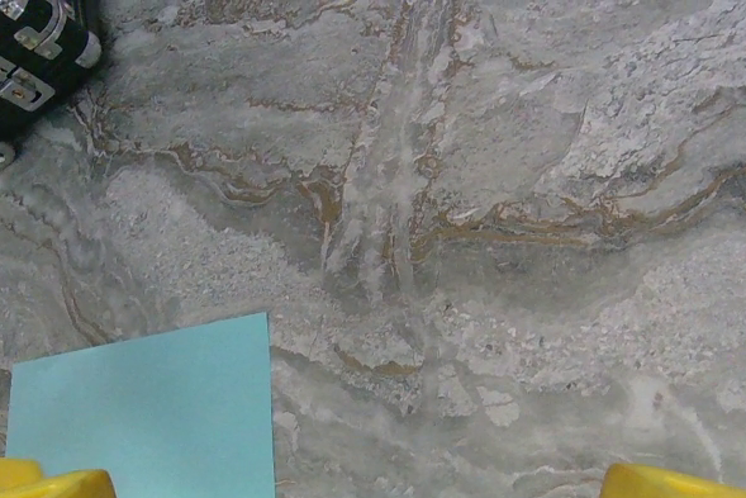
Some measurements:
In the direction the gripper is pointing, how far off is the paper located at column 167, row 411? about 13 cm
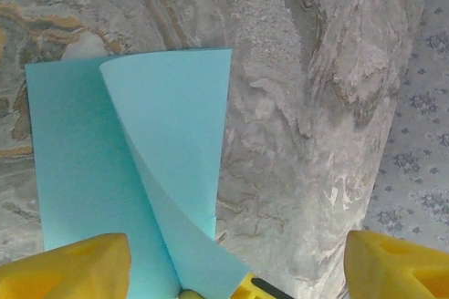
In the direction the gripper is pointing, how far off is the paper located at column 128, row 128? about 6 cm
